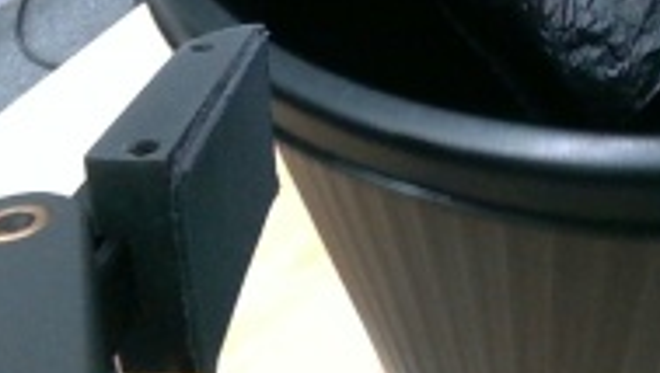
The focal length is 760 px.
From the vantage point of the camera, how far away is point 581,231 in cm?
12.9

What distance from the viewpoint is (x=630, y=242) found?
132 millimetres

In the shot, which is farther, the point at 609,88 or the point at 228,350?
the point at 228,350

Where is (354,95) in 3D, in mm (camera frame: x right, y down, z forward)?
(4, -16, 131)

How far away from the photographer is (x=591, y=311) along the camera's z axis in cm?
16.4

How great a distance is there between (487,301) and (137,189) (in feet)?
0.37

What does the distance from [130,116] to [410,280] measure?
0.12m

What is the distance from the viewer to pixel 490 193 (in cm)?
12.6

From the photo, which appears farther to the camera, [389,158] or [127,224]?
[389,158]

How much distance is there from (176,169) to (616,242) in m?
0.09

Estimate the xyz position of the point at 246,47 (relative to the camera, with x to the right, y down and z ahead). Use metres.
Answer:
(-0.011, -0.019, 0.103)

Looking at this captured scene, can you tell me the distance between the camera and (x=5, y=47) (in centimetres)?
167.9

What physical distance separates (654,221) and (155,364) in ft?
0.26

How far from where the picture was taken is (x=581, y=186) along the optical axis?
11.8 centimetres

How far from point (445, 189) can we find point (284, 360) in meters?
0.29

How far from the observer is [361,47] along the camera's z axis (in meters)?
0.27

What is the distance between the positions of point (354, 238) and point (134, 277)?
115 millimetres

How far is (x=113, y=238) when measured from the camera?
82 mm

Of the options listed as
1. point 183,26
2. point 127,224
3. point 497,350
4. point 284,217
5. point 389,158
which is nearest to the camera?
point 127,224

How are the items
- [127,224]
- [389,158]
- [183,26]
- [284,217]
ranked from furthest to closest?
[284,217] → [183,26] → [389,158] → [127,224]

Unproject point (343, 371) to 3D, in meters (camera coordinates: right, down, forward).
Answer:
(0.009, 0.091, 0.392)

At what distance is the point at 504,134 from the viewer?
121mm

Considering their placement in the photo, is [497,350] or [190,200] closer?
[190,200]
